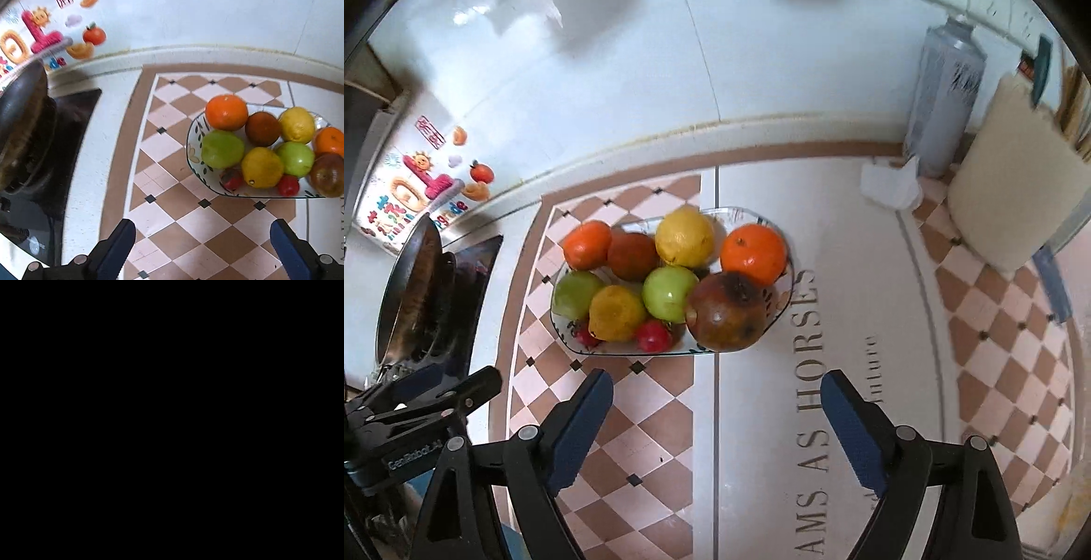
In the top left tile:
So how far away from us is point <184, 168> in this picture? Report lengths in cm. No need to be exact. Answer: 29
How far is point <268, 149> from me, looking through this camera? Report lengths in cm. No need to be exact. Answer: 22
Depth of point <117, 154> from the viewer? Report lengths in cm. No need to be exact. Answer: 33
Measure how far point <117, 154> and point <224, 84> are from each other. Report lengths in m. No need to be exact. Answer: 0.25
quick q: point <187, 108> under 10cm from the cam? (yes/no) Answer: No.
